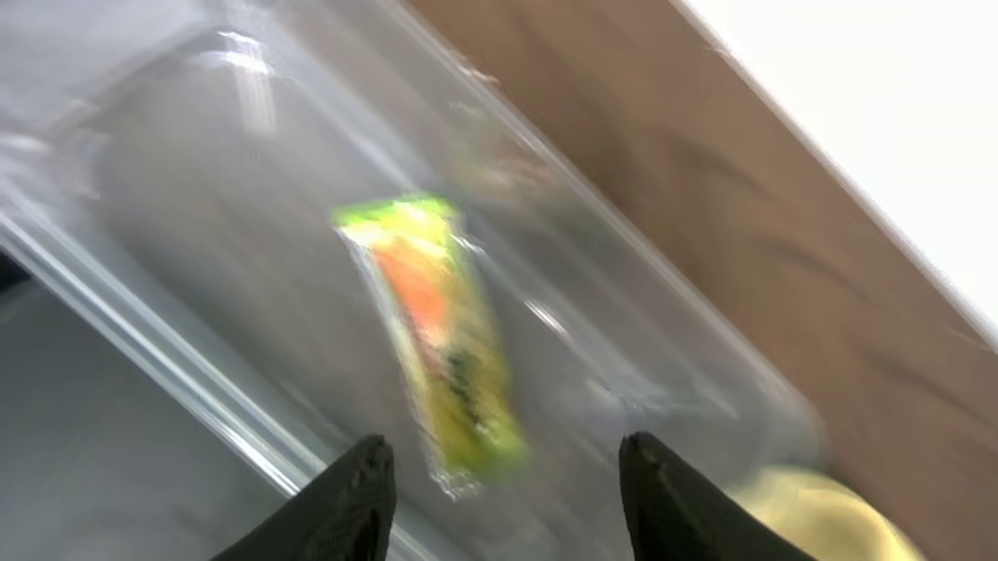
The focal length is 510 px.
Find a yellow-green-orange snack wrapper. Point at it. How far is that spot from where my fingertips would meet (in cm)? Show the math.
Where the fingertips would meet: at (497, 460), depth ≈ 9.5 cm
Yellow-green-orange snack wrapper: at (399, 232), depth ≈ 24.7 cm
Ahead = object depth − fingertip depth = 24.7 − 9.5 = 15.2 cm
Right of the fingertips ≈ -4.9 cm
Down from the fingertips ≈ -5.7 cm
Straight-line distance = √(ahead² + right² + down²) = √(15.2² + (-4.9)² + (-5.7)²) = 17.0 cm
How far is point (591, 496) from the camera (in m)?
0.259
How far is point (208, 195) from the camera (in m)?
0.236
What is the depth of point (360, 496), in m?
0.075
